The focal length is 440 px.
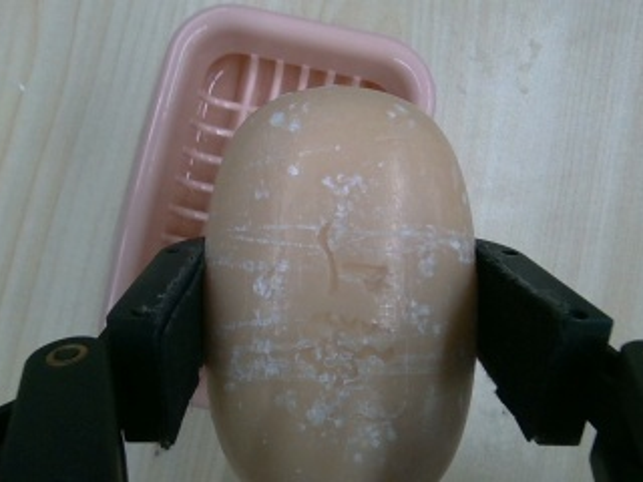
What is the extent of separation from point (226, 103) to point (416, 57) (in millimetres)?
64

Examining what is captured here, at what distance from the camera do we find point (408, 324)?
77mm

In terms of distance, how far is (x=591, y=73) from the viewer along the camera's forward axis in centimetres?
17.1

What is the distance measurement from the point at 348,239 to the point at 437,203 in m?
0.019

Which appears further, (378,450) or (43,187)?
(43,187)

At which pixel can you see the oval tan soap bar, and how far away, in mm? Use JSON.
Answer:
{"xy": [338, 292], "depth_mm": 75}

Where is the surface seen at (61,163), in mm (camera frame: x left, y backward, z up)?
(98, -158, 29)

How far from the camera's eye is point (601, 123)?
17.0 centimetres

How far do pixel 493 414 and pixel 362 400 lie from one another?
0.364 feet

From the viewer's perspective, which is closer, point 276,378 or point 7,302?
point 276,378

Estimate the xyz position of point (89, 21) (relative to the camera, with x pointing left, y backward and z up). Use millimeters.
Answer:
(89, -161, 84)

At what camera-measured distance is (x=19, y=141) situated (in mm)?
158

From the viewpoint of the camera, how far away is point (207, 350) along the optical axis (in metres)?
0.082

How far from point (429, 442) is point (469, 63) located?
14.2 cm

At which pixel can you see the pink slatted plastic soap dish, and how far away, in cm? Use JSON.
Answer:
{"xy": [203, 129], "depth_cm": 14.5}

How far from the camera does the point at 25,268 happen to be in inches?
6.14

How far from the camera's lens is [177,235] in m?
0.143

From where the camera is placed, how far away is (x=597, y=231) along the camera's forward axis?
0.168 meters

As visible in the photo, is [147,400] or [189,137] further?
[189,137]
